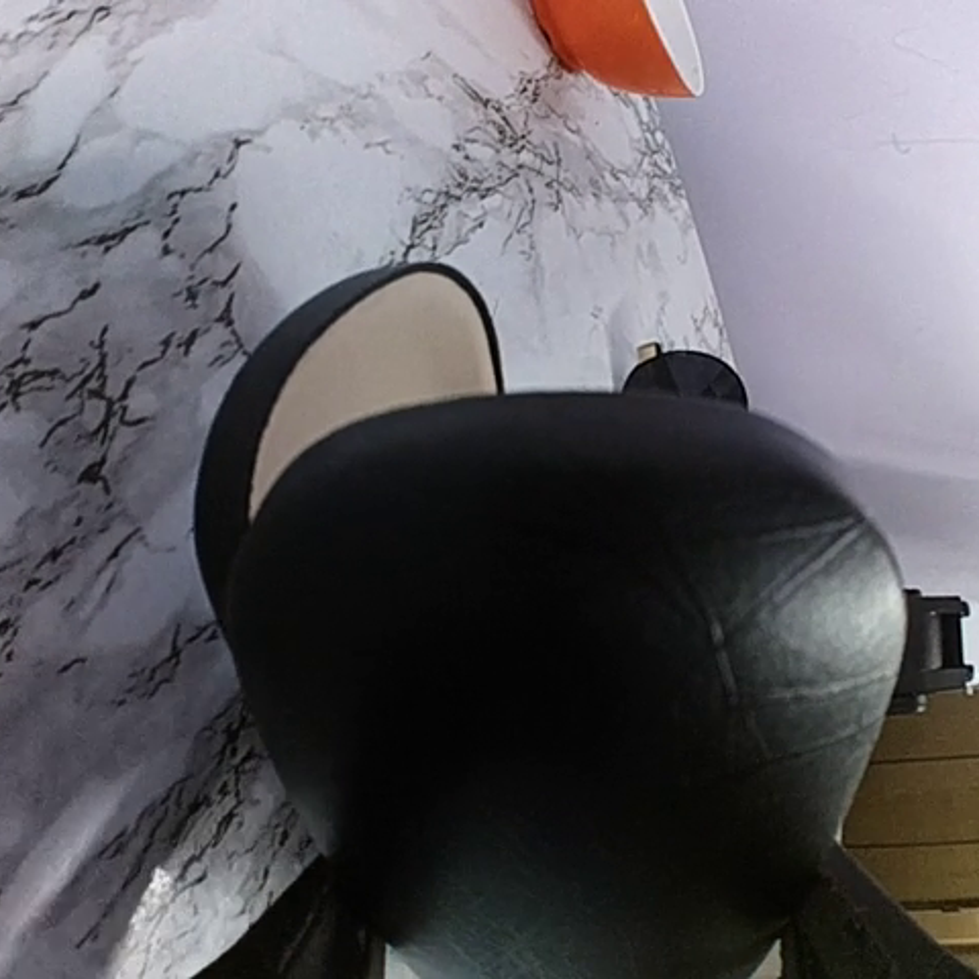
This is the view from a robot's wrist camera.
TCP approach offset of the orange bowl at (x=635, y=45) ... 24.2 centimetres
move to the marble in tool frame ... left by 7.9 centimetres, up by 9.9 centimetres and forward by 5.1 centimetres
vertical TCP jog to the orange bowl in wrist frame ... up by 16.0 centimetres
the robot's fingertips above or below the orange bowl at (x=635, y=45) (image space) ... below
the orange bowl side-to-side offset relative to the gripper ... right by 2.4 centimetres
